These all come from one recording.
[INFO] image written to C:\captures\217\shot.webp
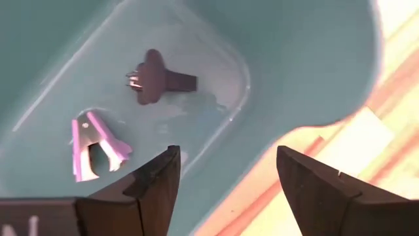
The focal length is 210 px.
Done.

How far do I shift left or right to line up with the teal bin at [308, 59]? right 41 mm
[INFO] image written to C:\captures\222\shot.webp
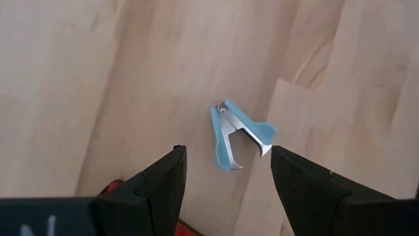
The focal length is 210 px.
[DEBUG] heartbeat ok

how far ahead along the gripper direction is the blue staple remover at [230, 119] 67 mm
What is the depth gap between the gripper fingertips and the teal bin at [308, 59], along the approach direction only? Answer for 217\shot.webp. 20 mm
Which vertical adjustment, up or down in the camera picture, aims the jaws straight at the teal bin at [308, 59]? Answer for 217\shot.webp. up
